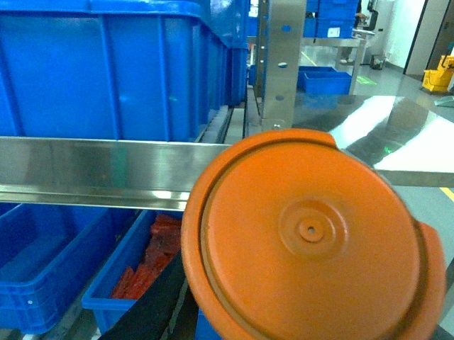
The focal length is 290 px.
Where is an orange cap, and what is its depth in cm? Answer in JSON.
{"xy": [303, 248], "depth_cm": 6.5}
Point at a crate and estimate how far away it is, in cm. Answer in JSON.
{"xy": [54, 246], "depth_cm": 101.5}
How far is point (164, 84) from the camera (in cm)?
32.7
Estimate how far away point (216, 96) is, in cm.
58.9
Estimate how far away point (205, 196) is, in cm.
6.6
